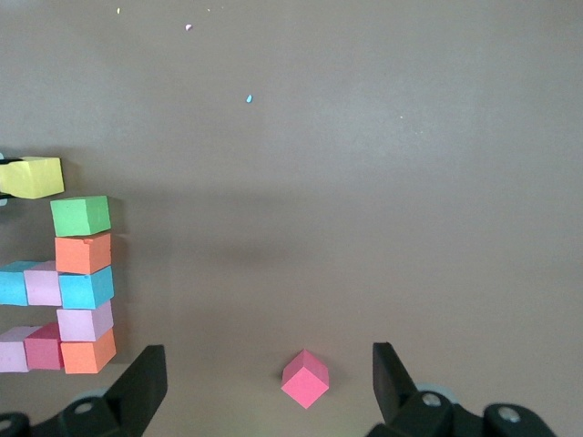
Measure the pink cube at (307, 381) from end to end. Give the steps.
Real span ~ 7.7 cm
Endpoints: (289, 363), (321, 395)
Span in pixels = sqrt((321 - 289)**2 + (395 - 363)**2) = 45 px
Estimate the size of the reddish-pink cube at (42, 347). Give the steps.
Real span ~ 7.5 cm
Endpoints: (41, 327), (45, 369)
Span in pixels = sqrt((45 - 41)**2 + (369 - 327)**2) = 42 px
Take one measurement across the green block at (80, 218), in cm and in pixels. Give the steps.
Real span ~ 6.2 cm
Endpoints: (78, 197), (83, 235)
Span in pixels = sqrt((83 - 78)**2 + (235 - 197)**2) = 38 px
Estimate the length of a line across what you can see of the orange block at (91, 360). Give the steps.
Real span ~ 5.9 cm
Endpoints: (86, 342), (95, 373)
Span in pixels = sqrt((95 - 86)**2 + (373 - 342)**2) = 32 px
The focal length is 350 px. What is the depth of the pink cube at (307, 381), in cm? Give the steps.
Distance from the camera = focal length * real span / span in pixels = 350 * 7.7 / 45 = 59.9 cm
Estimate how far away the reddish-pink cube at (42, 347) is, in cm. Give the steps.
Distance from the camera = focal length * real span / span in pixels = 350 * 7.5 / 42 = 62.5 cm
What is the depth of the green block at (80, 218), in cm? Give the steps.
Distance from the camera = focal length * real span / span in pixels = 350 * 6.2 / 38 = 57.1 cm
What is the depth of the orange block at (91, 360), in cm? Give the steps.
Distance from the camera = focal length * real span / span in pixels = 350 * 5.9 / 32 = 64.5 cm
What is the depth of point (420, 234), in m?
0.601
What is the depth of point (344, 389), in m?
0.664
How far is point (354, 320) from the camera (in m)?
0.637
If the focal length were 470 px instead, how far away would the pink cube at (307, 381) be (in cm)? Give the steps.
Distance from the camera = focal length * real span / span in pixels = 470 * 7.7 / 45 = 80.4 cm
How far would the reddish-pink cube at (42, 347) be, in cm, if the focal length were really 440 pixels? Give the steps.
Distance from the camera = focal length * real span / span in pixels = 440 * 7.5 / 42 = 78.6 cm
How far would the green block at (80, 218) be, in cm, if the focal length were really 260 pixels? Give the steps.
Distance from the camera = focal length * real span / span in pixels = 260 * 6.2 / 38 = 42.4 cm
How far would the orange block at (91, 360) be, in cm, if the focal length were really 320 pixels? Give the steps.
Distance from the camera = focal length * real span / span in pixels = 320 * 5.9 / 32 = 59.0 cm
